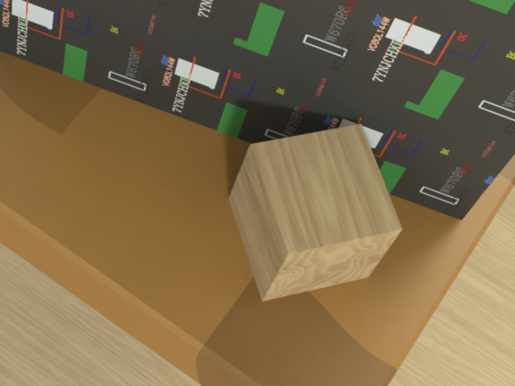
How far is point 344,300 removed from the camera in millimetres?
425

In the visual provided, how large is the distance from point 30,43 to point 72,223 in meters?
0.068

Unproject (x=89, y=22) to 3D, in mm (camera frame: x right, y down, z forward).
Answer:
(-57, -58, 411)

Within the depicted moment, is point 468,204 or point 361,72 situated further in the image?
point 468,204

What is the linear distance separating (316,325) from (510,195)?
88.8 cm

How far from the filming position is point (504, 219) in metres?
1.256

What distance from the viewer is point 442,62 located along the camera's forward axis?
0.374 metres

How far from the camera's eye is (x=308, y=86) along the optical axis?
0.405 m

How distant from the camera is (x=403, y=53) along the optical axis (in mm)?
376

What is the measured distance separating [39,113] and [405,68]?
136 millimetres

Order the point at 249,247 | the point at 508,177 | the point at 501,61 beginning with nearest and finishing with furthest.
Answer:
the point at 501,61, the point at 249,247, the point at 508,177

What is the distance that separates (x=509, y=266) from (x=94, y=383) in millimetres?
438

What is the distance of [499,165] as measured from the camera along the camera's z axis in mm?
412

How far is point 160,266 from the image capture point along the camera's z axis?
0.417 metres

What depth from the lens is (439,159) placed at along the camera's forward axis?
1.376 ft

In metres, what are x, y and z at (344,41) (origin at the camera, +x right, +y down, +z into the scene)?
(0.027, -0.048, 0.380)

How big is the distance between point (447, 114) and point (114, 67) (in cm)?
11.9

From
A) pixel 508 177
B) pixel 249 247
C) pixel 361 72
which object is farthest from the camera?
pixel 508 177

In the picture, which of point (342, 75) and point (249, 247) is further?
point (249, 247)

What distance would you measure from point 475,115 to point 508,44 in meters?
0.039

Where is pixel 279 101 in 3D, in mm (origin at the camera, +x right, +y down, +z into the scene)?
(8, -32, 418)

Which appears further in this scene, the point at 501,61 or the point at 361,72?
the point at 361,72

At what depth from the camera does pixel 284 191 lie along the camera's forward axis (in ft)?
1.291
